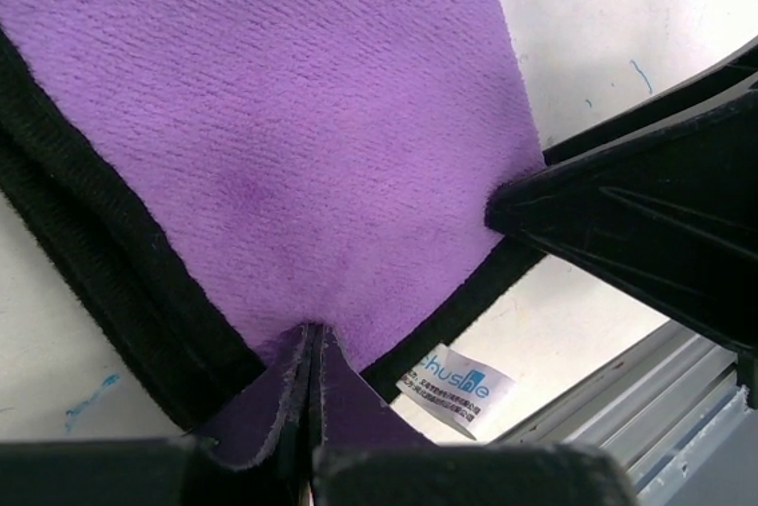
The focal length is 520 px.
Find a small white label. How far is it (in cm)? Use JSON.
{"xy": [458, 389], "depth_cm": 14.9}
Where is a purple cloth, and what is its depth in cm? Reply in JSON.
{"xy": [300, 88], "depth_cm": 12.9}
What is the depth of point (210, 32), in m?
0.11
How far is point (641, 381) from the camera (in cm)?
27.7
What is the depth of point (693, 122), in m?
0.12
